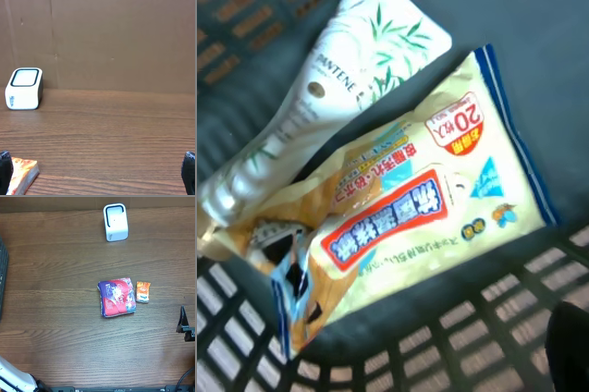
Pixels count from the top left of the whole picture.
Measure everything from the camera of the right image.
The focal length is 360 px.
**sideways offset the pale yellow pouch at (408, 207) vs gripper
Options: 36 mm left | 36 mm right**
36 mm right

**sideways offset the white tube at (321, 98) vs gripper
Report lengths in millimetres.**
20 mm left.

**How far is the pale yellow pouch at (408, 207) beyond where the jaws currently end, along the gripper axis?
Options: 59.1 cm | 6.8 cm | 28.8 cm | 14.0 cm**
14.0 cm

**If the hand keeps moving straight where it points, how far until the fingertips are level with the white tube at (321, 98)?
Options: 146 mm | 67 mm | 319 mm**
146 mm

